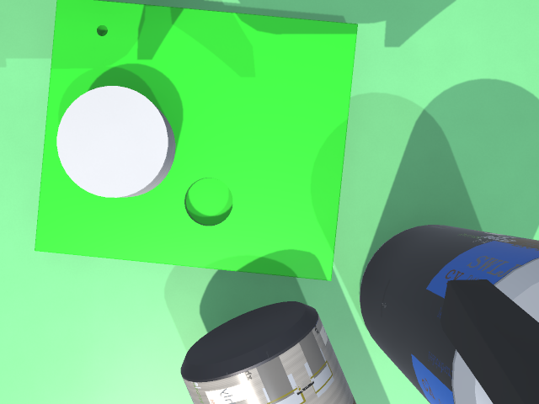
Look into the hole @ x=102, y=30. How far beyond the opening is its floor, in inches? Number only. 0.3
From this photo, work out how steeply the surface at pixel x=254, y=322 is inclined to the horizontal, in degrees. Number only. 90
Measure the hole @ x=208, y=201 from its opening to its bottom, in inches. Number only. 0.3
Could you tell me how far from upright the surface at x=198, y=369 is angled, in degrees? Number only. 29
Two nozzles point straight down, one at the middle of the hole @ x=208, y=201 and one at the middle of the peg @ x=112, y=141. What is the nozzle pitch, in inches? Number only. 1.9
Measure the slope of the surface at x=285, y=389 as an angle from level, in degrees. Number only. 16
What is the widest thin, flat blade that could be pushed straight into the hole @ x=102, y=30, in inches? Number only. 0.2
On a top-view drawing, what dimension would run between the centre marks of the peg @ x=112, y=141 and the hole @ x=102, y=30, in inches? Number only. 2.3
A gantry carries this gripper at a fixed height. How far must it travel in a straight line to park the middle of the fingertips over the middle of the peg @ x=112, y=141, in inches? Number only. 2.5
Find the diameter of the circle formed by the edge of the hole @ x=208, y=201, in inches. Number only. 0.9
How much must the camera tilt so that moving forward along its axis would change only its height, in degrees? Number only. 4
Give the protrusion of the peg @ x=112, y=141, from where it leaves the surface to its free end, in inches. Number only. 0.9
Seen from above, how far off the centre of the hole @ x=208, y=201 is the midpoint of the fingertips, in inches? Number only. 0.7
